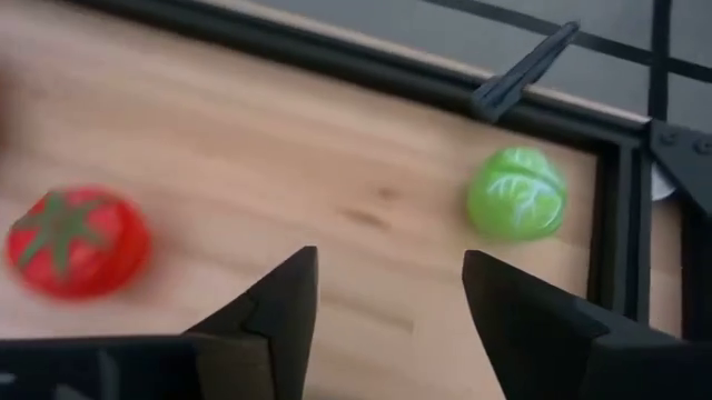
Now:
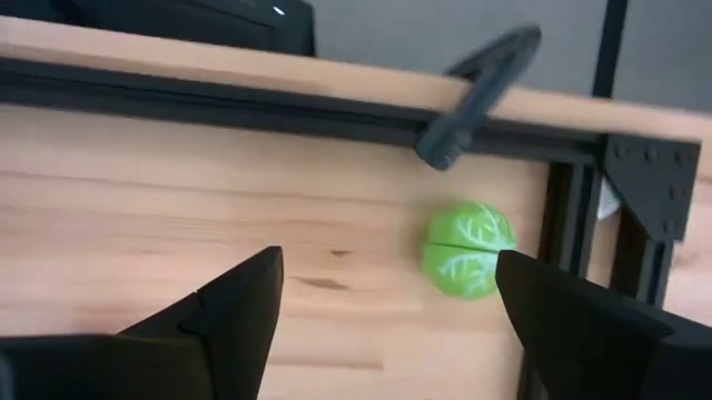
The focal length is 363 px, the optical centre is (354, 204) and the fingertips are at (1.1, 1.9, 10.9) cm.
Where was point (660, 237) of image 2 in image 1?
out of view
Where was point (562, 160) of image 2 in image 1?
[609, 139]
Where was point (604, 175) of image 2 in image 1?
[653, 159]
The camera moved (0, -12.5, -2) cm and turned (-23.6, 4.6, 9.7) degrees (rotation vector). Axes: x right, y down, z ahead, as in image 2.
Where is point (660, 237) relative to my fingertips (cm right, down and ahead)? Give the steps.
Same point in image 1: out of view, so can't triangulate
Depth by eye ≈ 21.8 cm
Right of the camera ≈ 18.7 cm
Down from the camera ≈ 2.0 cm
From the fingertips = (right, down, depth) - fingertips = (18.7, 2.0, 21.8) - (1.1, 1.9, 10.9) = (17.6, 0.1, 10.9) cm
Between the fingers? no
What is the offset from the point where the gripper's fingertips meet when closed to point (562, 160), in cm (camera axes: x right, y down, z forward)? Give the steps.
Same point in image 1: (609, 139)
Lens distortion: small
Corrected for the turn = (609, 139) rotated by (23.6, -4.6, -9.7) degrees = (584, -79)
Disparity in y = -79 - 160 = -239 px
Pixels from centre = -79 - 204 = -283 px
Depth = (focal length × move down - pixels from centre × move ahead) / disparity = (363 × (-12.5) - (-283) × (-2)) / (-239) = (-4537.5 - 566) / (-239) = -5103.5 / (-239) = 21.4 cm
Right of the camera = (x - centre x) × depth / focal length = (562 - 354) × 21.4 / 363 = 12.3 cm
Down from the camera = (y - centre y) × depth / focal length = (160 - 204) × 21.4 / 363 = -2.6 cm
From the fingertips = (right, down, depth) - fingertips = (12.3, -2.6, 21.4) - (1.1, 1.9, 10.9) = (11.2, -4.5, 10.5) cm
Between the fingers? no
